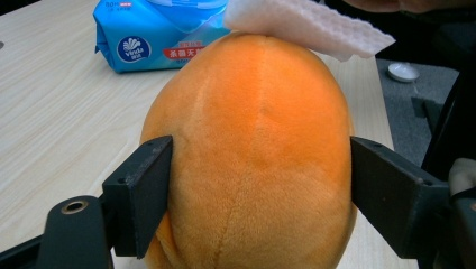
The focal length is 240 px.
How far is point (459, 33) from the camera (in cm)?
27.6
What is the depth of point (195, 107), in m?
0.082
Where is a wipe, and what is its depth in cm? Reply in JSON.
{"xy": [298, 20], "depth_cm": 8.7}
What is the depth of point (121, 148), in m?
0.209
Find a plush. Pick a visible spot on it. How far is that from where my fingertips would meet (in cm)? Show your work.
Where the fingertips would meet: pixel (260, 148), depth ≈ 11.2 cm
Plush: pixel (250, 109), depth ≈ 7.6 cm
Ahead = object depth − fingertip depth = 7.6 − 11.2 = -3.6 cm
Right of the fingertips ≈ -0.6 cm
Down from the fingertips ≈ -1.4 cm
Straight-line distance = √(ahead² + right² + down²) = √((-3.6)² + (-0.6)² + (-1.4)²) = 3.9 cm
